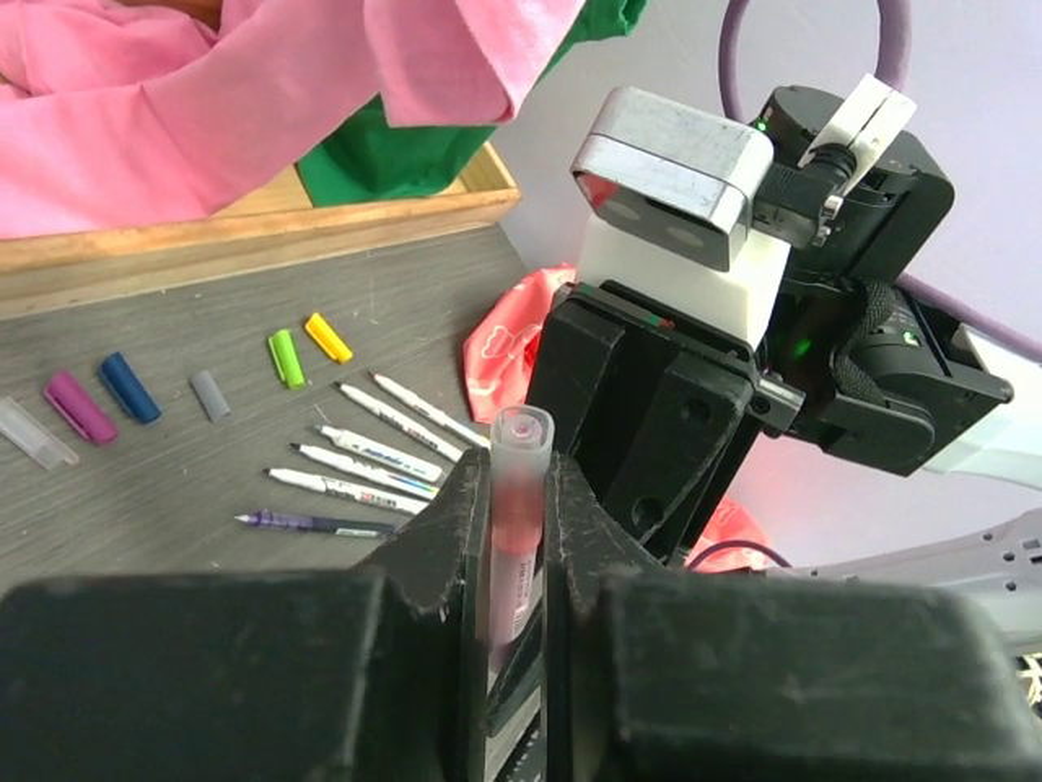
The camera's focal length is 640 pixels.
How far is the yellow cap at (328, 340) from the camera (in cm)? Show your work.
Real size ≈ 4.0 cm
Edges: (309, 319), (346, 360)
Apparent size = √((346 − 309)² + (360 − 319)²) = 55 px
Distance from the camera = focal length × real size ÷ apparent size = 640 × 4.0 ÷ 55 = 46.5 cm
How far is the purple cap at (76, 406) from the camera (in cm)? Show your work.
Real size ≈ 4.1 cm
Edges: (52, 379), (108, 442)
Apparent size = √((108 − 52)² + (442 − 379)²) = 84 px
Distance from the camera = focal length × real size ÷ apparent size = 640 × 4.1 ÷ 84 = 31.2 cm
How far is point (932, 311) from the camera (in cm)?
28.4
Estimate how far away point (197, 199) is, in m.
0.423
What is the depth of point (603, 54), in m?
0.685
